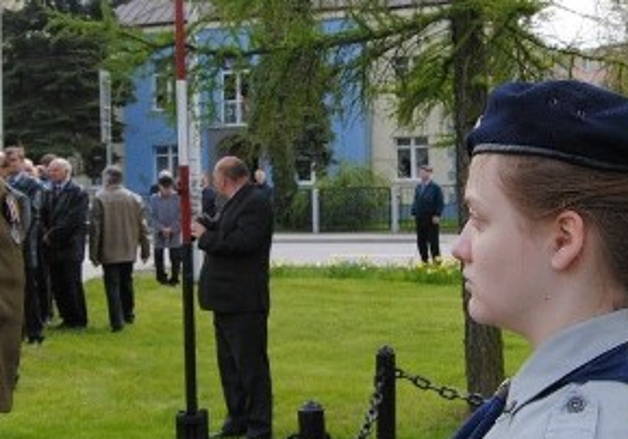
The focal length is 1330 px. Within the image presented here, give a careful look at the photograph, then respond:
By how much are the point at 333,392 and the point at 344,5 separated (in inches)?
154

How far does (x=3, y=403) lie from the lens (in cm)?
470

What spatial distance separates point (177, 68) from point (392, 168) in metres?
40.8

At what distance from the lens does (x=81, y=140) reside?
155ft

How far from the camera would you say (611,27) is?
26.1 feet

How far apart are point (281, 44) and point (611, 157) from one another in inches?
259

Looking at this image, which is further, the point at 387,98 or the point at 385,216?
the point at 385,216

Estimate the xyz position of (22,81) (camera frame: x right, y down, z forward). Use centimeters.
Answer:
(-997, -478, 4700)

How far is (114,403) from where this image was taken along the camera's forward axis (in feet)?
35.4

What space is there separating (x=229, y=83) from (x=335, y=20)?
84 centimetres

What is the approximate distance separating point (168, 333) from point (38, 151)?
33.3 m

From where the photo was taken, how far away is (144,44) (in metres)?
8.43

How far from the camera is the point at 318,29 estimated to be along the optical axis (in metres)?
8.16

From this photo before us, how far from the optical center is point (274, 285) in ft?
66.3

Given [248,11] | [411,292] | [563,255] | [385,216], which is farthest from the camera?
[385,216]

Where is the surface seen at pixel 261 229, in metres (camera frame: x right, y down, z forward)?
(-0.35, 0.06, 9.20)

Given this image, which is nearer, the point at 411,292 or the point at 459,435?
the point at 459,435

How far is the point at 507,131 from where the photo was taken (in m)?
1.76

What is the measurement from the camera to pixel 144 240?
723 inches

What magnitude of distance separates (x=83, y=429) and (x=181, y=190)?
7.06 ft

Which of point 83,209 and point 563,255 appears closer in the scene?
point 563,255

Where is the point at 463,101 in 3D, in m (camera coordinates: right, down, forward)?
(0.93, -0.73, 8.18)

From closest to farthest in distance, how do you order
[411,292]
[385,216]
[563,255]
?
[563,255], [411,292], [385,216]
